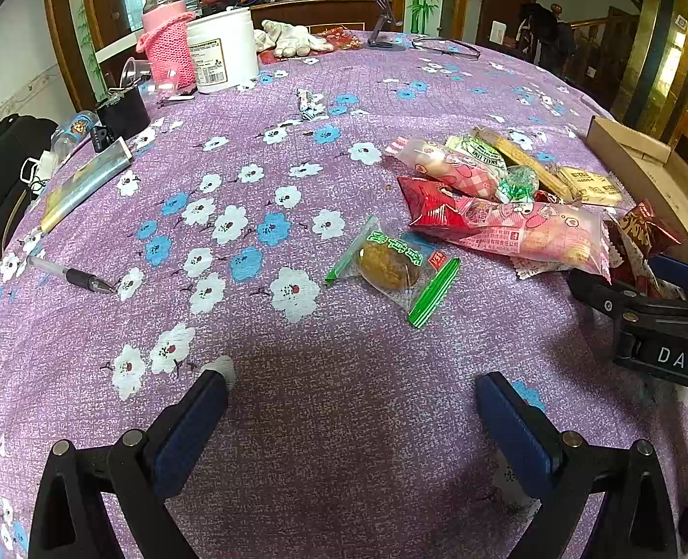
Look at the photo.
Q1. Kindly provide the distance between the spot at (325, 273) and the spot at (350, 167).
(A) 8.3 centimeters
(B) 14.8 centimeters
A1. (A) 8.3 centimeters

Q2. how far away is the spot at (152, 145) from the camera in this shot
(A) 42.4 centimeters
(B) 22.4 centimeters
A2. (B) 22.4 centimeters

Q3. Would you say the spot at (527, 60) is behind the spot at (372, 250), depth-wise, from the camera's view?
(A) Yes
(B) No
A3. (A) Yes

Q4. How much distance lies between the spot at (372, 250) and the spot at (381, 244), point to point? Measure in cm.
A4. 0.5 centimeters

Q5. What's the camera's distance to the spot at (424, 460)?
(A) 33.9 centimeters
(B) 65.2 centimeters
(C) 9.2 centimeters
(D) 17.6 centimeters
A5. (C) 9.2 centimeters

